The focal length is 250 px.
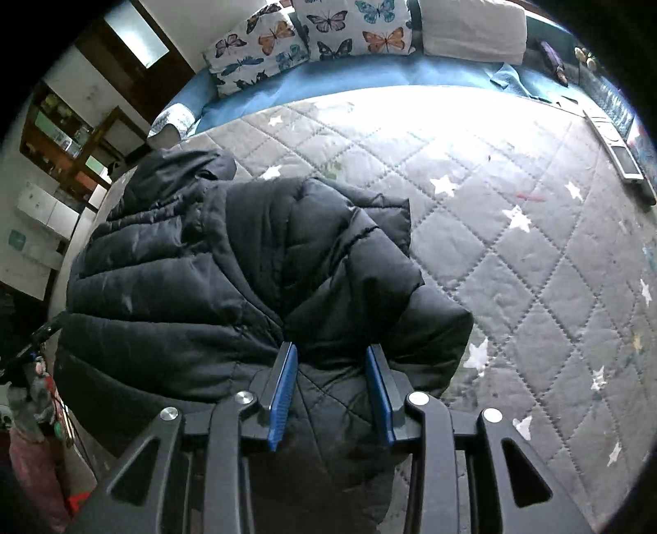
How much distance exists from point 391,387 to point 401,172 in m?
0.17

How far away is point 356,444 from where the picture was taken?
0.10 m

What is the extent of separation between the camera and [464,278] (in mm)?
149

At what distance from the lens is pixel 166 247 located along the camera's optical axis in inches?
6.19

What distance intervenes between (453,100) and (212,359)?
1.148 ft

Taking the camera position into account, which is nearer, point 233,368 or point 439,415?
point 439,415

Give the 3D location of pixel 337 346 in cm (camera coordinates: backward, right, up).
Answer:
(-12.0, 0.4, -3.0)

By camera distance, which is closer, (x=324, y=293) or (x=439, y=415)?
(x=439, y=415)

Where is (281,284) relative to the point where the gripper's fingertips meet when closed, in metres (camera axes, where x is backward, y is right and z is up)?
(-0.005, -0.027, 0.036)

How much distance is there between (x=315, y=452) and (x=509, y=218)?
20.2 centimetres

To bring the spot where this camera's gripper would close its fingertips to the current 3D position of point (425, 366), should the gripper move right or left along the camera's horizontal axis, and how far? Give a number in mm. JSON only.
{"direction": "right", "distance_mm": 44}

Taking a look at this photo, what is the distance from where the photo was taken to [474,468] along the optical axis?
0.05 m

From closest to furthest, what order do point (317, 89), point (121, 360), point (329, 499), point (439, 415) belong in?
point (439, 415), point (329, 499), point (121, 360), point (317, 89)

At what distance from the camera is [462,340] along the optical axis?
0.342 ft

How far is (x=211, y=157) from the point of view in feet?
0.70

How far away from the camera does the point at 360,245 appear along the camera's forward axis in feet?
0.40

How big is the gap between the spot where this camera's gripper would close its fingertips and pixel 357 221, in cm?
7.1

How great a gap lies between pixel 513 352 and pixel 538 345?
0.78 inches

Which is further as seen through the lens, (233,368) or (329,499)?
(233,368)

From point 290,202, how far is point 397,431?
127 millimetres

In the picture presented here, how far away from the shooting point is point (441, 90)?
23.0 centimetres

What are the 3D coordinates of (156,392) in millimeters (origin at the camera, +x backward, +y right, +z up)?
(-117, -105, -66)

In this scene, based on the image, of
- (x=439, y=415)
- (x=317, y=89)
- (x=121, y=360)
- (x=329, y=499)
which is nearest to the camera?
(x=439, y=415)

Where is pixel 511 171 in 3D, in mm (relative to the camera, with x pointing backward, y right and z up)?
(-166, 163, 101)

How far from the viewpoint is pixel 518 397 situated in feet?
0.35

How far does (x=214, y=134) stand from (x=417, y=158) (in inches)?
11.99

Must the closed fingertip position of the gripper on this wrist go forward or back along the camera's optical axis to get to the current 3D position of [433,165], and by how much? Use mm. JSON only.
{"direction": "forward", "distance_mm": 61}
